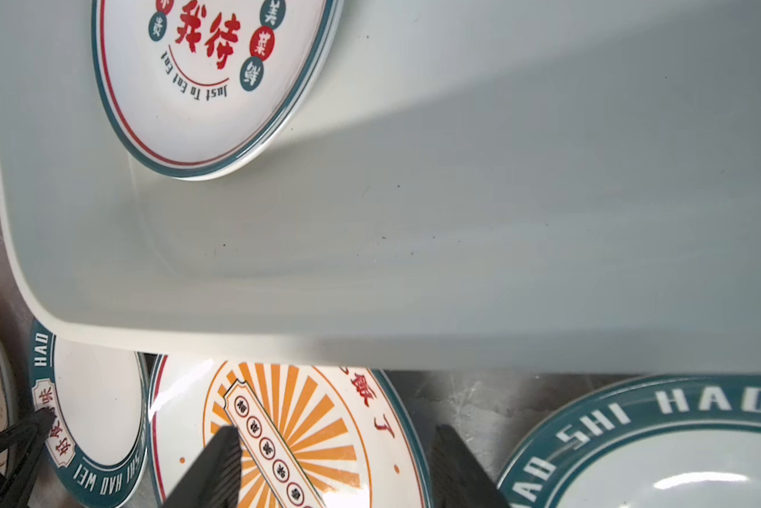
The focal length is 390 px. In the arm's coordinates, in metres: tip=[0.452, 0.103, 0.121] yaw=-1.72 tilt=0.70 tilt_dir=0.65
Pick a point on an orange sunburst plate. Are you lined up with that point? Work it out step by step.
Orange sunburst plate: pixel (303, 457)
Where the gripper would land if lowered straight down: (441, 340)
Offset right in the image ≈ -0.079 m
Offset up in the image ≈ -0.074 m
Image right, in the arm's axes = (cos(yaw), sin(yaw)) = (cos(-1.72), sin(-1.72)) = (-0.149, -0.989)
Image up, in the arm's axes = (-sin(yaw), cos(yaw)) = (0.989, -0.149)
Move = offset right × image right + offset up × image up = -0.079 × (-0.149, -0.989) + (-0.074) × (0.989, -0.149) = (-0.061, 0.089) m
New position = tip + move = (0.452, 0.103) + (-0.061, 0.089) = (0.391, 0.192) m
Length of the move = √((-0.061)² + 0.089²) = 0.108 m
Lined up (within 0.02 m)? 0.108 ≥ 0.02, so no
